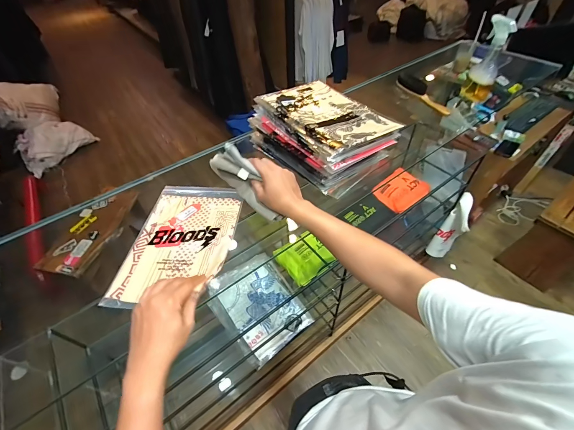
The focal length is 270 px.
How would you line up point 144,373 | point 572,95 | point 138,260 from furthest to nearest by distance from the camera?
point 572,95
point 138,260
point 144,373

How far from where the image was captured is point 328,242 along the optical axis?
51.1 centimetres

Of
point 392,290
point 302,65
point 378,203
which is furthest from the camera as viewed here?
point 302,65

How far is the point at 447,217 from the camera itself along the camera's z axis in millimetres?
1429

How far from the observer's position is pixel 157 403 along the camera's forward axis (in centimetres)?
35.1

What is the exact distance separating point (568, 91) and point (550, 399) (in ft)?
7.002

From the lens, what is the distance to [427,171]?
5.210 ft

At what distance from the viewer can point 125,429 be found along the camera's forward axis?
0.326m

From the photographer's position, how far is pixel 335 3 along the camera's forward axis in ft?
7.561

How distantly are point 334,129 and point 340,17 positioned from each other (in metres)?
2.410

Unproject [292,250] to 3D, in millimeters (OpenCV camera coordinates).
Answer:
(24, 152, 1177)

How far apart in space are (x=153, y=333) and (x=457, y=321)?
1.277 feet

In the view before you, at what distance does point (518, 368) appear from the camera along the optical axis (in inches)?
8.90

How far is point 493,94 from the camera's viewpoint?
147.6 centimetres

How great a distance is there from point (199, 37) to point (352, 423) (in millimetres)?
2852

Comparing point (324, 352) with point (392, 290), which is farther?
point (324, 352)

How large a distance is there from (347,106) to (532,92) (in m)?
1.512

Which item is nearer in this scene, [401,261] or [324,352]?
[401,261]

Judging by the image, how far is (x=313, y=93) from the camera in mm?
738

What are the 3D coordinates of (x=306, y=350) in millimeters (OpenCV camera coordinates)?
(97, 690, 1399)

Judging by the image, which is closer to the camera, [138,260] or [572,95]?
[138,260]

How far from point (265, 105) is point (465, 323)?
605 millimetres

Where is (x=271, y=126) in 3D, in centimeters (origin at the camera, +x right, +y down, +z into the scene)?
(-3.8, -21.7, 67.2)
